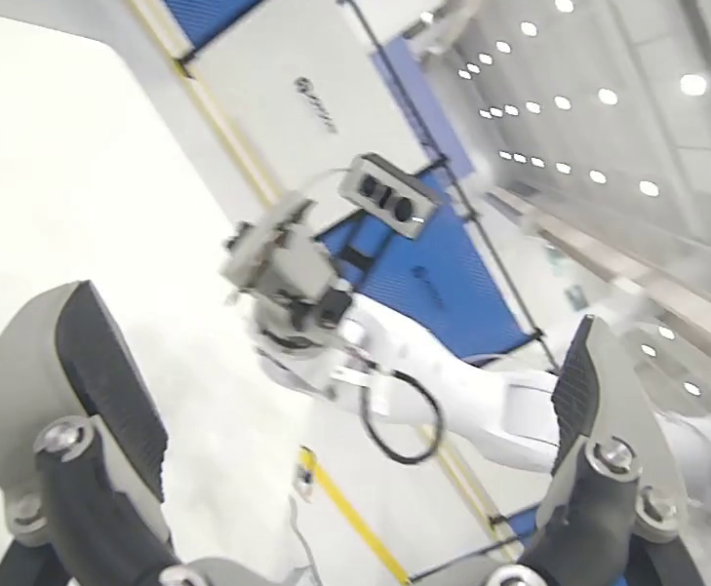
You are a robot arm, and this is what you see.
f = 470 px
camera proximity the surface at column 235, row 349 vs the surface at column 451, row 485 ... surface at column 235, row 349
camera range to the surface at column 206, row 367 (meters) ... 0.5
sensor-to-surface at column 400, row 197 distance (meters) ... 0.3
which nearer the surface at column 564, row 47 vs the surface at column 467, row 36 ... surface at column 564, row 47
distance camera to the surface at column 477, row 68 (meters) ... 6.3
